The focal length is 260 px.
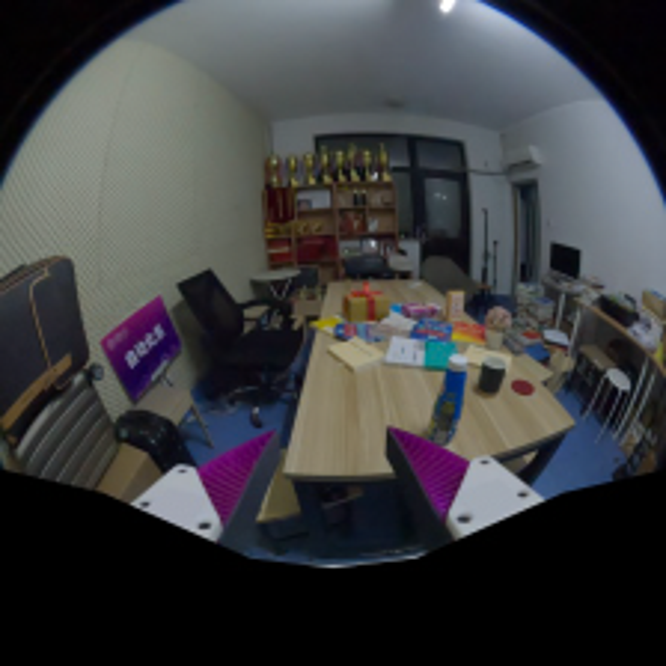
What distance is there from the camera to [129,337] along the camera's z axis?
45.60 inches

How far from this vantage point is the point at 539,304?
205.9cm

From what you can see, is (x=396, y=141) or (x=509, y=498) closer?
(x=509, y=498)

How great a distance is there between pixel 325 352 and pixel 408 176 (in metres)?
3.538

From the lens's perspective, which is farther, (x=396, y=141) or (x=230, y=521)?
(x=396, y=141)

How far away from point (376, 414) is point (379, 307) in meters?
0.715

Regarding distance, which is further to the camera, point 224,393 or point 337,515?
point 224,393

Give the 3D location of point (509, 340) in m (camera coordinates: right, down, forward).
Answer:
(1.866, 0.095, 2.306)

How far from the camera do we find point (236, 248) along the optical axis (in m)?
2.654

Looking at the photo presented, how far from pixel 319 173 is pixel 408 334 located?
3.151 m

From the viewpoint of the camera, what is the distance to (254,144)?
2700mm

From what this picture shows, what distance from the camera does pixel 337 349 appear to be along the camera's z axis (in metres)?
1.030

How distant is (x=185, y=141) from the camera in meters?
1.384

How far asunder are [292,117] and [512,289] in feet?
15.383

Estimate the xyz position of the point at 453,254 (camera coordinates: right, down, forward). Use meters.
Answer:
(1.918, -1.250, 3.761)

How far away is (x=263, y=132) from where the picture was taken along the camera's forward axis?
9.488 feet

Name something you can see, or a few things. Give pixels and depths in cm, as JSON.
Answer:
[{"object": "purple sign", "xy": [138, 346], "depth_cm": 122.9}, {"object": "long wooden table", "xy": [352, 417], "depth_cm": 68.2}, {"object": "black office chair", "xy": [227, 328], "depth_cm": 180.5}, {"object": "dark doorway", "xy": [438, 215], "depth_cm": 354.9}]

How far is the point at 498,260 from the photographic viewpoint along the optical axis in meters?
3.675
